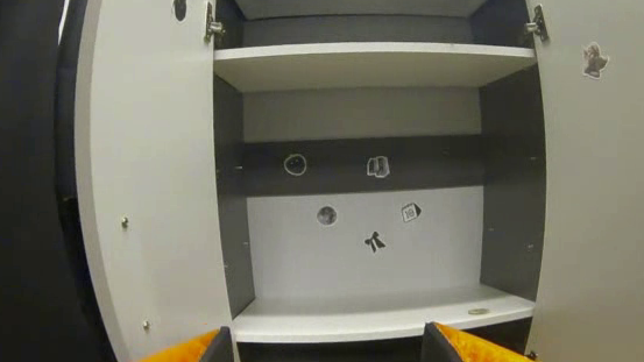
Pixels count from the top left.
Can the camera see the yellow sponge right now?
Nope

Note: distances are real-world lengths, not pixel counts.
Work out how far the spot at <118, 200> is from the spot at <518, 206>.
590 mm

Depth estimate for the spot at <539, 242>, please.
499 mm

